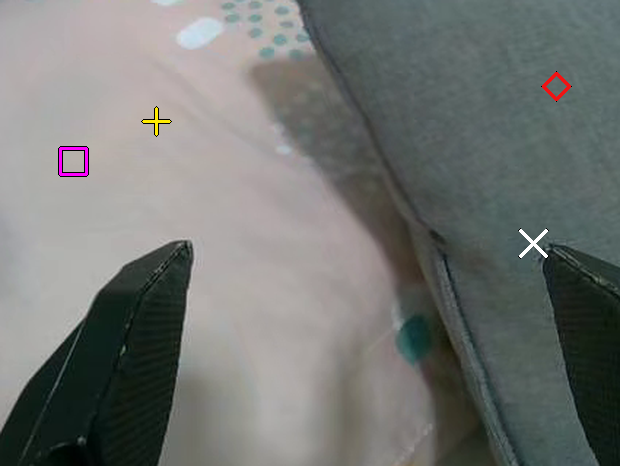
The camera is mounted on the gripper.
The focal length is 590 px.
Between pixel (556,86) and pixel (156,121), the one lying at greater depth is pixel (156,121).
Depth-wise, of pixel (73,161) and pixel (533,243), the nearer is pixel (533,243).
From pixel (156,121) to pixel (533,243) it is 173 millimetres.
